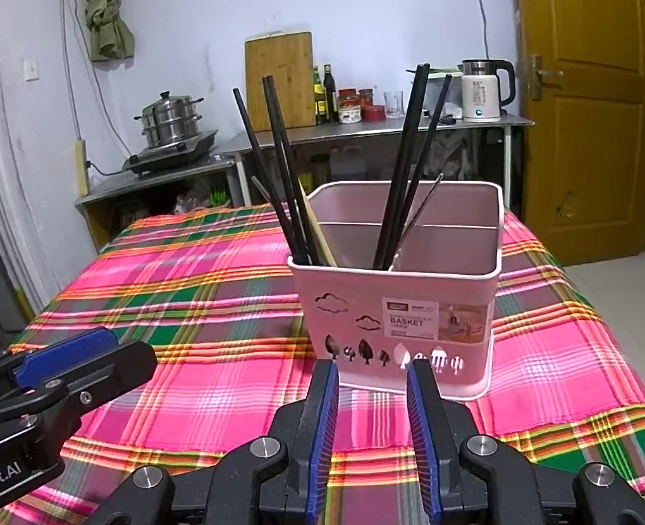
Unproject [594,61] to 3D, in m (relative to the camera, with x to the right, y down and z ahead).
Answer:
(1.099, -0.860, 1.170)

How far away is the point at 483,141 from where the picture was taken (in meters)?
1.614

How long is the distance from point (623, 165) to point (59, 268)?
2487mm

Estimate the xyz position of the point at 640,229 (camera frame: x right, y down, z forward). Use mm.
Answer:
(1627, -188, 1514)

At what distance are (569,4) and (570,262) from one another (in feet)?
3.941

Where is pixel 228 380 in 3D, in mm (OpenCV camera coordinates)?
(-86, 105, 333)

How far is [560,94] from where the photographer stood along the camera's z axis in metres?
1.252

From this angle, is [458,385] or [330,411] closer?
[330,411]

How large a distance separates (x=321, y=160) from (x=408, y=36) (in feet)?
2.307

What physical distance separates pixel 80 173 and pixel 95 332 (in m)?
1.553

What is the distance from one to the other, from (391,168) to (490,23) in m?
0.872

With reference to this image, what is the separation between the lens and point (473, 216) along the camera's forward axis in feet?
0.954

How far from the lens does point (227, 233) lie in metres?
0.649

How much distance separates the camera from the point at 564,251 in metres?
1.571

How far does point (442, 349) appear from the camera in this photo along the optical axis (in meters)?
0.259

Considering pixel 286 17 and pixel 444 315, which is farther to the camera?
pixel 286 17

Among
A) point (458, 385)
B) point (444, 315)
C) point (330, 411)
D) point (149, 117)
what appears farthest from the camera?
point (149, 117)

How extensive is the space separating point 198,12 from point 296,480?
1956 mm

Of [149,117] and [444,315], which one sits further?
[149,117]

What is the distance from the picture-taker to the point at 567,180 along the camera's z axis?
1416mm

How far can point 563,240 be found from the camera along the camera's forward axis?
1547 mm

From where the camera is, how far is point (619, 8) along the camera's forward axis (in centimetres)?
103.6

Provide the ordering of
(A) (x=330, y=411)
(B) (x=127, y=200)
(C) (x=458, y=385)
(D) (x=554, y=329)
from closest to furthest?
(A) (x=330, y=411), (C) (x=458, y=385), (D) (x=554, y=329), (B) (x=127, y=200)
